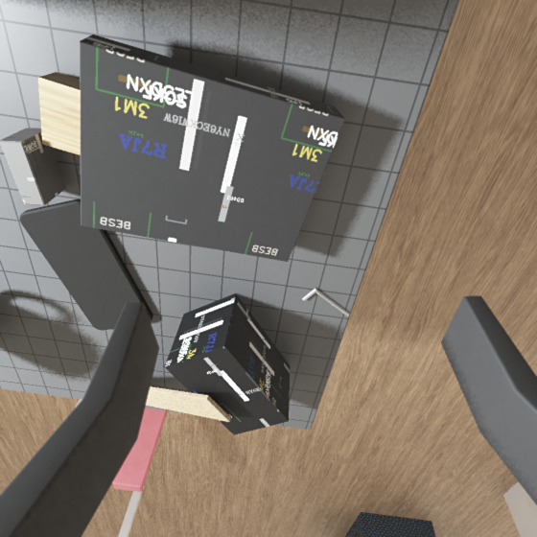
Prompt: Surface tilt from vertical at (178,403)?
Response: 67°

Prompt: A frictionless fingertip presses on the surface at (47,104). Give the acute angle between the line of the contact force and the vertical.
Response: 0°

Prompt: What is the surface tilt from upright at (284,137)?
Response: 80°

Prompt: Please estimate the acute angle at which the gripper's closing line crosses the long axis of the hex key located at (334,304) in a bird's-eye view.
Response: 41°

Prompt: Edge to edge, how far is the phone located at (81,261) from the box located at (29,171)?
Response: 0.011 m

